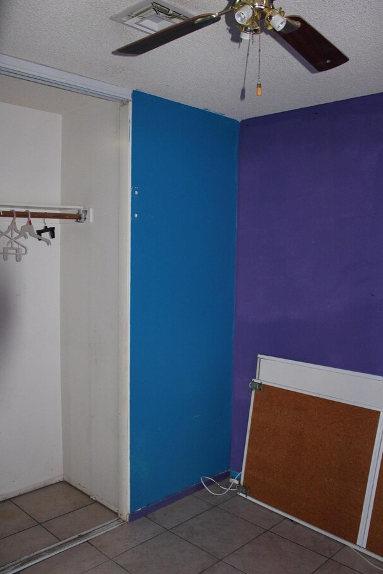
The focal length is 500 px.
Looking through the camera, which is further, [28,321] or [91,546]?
[28,321]

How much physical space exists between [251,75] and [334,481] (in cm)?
231

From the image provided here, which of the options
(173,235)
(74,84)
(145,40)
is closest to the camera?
(145,40)

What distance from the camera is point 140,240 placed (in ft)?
9.93

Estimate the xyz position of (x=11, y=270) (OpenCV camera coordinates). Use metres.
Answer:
(-1.19, -0.11, 3.33)

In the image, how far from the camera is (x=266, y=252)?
11.3 feet

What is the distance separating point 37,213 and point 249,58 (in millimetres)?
1578

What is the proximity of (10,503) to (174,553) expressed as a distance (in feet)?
4.04

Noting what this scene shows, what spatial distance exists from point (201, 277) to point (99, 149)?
106cm

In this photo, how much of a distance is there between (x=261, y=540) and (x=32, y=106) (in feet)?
9.93

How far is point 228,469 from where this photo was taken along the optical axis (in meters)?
3.73

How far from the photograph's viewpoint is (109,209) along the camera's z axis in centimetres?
312

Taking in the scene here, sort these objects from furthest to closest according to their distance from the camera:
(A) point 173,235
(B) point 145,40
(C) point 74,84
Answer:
1. (A) point 173,235
2. (C) point 74,84
3. (B) point 145,40

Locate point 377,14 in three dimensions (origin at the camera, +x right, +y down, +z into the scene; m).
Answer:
(0.71, -1.04, 1.92)

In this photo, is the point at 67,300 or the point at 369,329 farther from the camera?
the point at 67,300

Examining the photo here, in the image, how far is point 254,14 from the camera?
1488 millimetres

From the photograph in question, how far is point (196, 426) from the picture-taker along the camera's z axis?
3456 millimetres

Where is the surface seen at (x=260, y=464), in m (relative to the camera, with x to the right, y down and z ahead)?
(0.46, 1.17, 3.33)

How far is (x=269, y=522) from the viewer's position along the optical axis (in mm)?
3068

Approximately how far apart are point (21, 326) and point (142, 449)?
1151 millimetres

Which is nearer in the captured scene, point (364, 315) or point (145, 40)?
point (145, 40)

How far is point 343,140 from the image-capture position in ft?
9.90

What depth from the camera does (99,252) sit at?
321 centimetres
